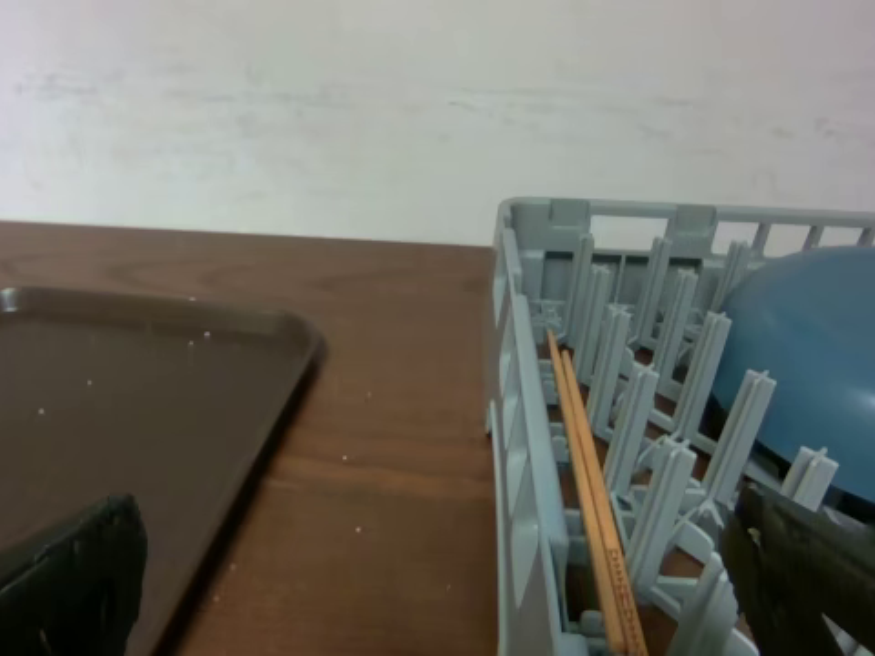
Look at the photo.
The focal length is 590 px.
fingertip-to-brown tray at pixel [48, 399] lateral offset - 246 millimetres left
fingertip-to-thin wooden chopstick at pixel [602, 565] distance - 196 millimetres
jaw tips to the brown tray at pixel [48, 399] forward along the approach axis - 252 millimetres
